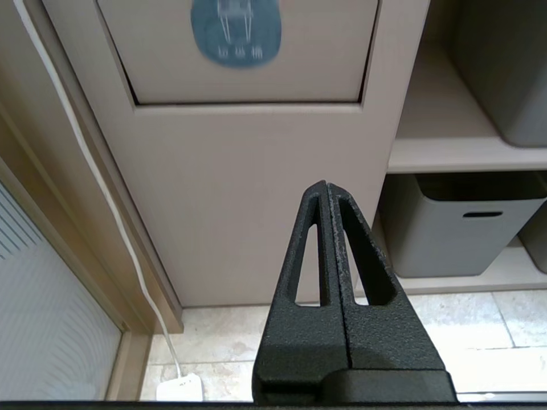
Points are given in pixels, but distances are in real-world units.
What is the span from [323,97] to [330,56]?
0.06m

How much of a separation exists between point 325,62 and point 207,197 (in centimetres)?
28.6

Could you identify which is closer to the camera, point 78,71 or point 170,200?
point 78,71

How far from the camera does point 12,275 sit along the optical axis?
1.527ft

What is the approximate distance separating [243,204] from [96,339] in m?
0.36

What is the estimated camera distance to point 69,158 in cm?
49.4

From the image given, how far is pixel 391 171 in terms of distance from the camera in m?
0.60

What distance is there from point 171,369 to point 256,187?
50.1cm

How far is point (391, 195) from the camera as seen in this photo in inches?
33.78

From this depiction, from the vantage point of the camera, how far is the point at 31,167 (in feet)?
1.56

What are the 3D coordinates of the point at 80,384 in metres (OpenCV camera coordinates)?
(-0.307, 0.285, 0.605)

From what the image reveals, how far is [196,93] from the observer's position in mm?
490

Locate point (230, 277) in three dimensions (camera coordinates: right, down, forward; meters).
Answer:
(-0.092, 0.154, 0.807)

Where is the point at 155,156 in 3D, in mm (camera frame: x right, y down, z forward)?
(-168, -70, 545)

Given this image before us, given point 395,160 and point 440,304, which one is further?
point 440,304

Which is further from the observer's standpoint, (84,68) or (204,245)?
(204,245)

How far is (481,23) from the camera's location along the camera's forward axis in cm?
66.7

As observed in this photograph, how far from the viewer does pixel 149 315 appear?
2.715 ft

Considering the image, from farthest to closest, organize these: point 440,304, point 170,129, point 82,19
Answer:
1. point 440,304
2. point 170,129
3. point 82,19

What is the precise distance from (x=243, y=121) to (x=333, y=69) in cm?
13.4

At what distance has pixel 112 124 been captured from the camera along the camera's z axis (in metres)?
0.50

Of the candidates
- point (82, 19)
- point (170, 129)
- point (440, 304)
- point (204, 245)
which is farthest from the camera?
point (440, 304)

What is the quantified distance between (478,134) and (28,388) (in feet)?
2.52
